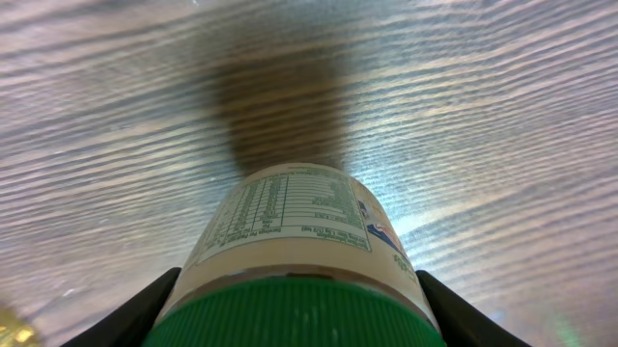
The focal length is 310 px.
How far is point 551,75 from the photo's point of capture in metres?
0.131

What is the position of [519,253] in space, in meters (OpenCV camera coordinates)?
(0.120, 0.045, 0.174)

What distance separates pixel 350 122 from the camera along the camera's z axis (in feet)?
0.445

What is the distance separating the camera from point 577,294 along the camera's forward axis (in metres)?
0.191

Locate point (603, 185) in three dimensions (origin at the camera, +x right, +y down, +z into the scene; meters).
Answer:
(0.150, 0.007, 0.156)

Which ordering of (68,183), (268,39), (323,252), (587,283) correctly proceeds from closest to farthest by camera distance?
(323,252) < (268,39) < (68,183) < (587,283)

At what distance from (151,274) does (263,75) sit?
12.2 centimetres

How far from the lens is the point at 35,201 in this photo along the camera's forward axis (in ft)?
0.472

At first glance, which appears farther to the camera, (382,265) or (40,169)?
(40,169)

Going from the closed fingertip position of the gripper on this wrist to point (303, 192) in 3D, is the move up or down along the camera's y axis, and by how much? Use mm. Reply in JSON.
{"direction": "up", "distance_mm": 29}

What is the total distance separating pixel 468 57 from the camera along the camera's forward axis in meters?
0.126

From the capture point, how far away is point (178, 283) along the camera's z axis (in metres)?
0.073

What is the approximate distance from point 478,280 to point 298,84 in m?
0.153

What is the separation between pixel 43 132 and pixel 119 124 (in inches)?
1.26

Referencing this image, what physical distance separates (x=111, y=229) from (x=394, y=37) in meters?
0.157

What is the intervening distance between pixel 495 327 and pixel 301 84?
0.333ft

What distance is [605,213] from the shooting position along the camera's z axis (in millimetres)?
164

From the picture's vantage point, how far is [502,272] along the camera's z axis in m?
0.179

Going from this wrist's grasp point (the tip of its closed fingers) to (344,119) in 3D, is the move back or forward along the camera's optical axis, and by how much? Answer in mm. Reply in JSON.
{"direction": "forward", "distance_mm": 40}

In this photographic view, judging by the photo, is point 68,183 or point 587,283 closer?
point 68,183

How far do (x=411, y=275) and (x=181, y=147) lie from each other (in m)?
0.106

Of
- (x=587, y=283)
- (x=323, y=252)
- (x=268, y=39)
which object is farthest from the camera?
(x=587, y=283)

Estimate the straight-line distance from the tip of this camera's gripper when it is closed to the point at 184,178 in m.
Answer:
0.080

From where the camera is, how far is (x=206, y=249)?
77 millimetres

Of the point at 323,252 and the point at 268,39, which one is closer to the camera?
the point at 323,252

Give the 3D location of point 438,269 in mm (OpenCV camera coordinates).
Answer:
(75, 55, 176)

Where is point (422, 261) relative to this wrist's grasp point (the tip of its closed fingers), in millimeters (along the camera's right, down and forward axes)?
(65, 15, 78)
